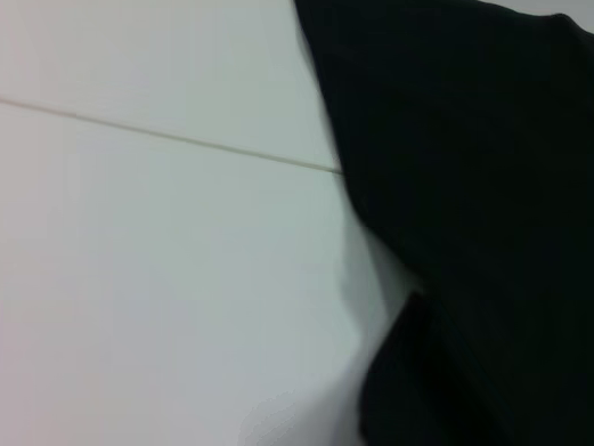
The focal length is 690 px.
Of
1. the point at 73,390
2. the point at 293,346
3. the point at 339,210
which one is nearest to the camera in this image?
the point at 73,390

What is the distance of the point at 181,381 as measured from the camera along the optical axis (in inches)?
9.50

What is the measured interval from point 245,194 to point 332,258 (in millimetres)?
52

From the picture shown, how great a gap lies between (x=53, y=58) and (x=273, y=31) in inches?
6.35

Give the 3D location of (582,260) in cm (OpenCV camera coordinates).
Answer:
(15.1, 2.0, 37.4)

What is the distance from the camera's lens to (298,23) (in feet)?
1.614

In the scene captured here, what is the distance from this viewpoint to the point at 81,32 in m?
0.387

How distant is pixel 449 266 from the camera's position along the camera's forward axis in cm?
33.3

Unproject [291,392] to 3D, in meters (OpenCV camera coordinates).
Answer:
(-0.002, 0.062, 0.253)

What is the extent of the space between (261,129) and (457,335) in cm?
15.2

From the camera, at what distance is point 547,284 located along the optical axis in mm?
347

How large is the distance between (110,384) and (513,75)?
0.420m

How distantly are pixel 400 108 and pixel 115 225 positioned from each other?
219mm

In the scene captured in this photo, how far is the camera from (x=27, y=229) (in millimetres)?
270

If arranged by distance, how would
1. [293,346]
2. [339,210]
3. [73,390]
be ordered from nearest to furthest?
[73,390], [293,346], [339,210]

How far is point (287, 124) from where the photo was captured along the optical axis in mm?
384

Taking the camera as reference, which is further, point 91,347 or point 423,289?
point 423,289

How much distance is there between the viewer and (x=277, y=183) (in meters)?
0.343

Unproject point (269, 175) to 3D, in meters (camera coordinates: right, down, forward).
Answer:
(-0.014, -0.024, 0.346)

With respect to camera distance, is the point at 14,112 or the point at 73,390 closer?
the point at 73,390

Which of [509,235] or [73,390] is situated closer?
[73,390]

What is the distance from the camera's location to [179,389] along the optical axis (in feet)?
0.783

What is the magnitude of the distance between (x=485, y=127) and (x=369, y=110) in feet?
0.276
